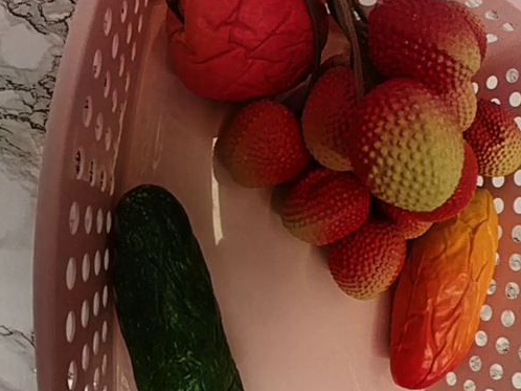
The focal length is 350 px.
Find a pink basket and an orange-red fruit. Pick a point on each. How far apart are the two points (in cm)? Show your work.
Pink basket: pixel (311, 333), depth ≈ 17.4 cm
Orange-red fruit: pixel (327, 203), depth ≈ 13.8 cm
Offset in the image plane ≈ 6.2 cm
Depth offset = 17.4 - 13.8 = 3.6 cm
Total distance = sqrt(offset in the image plane^2 + depth offset^2) = sqrt(6.2^2 + 3.6^2) = 7.2 cm
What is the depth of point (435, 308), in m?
0.150
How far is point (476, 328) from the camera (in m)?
0.153
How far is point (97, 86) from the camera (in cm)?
9.2
